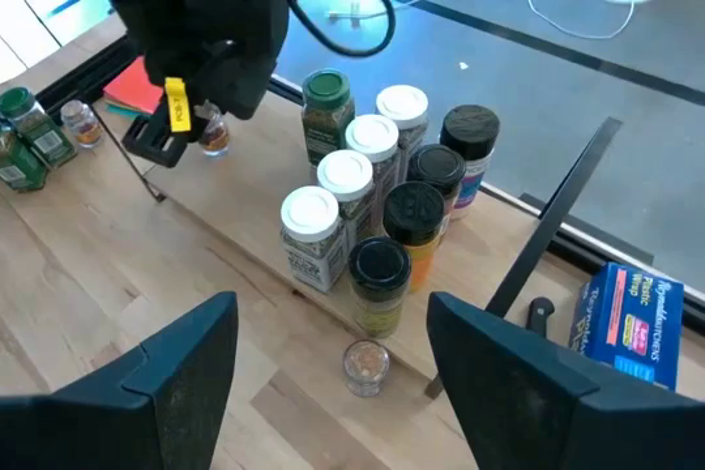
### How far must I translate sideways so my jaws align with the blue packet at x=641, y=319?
Right by 10.7 inches.

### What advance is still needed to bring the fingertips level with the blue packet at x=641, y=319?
7.9 inches.

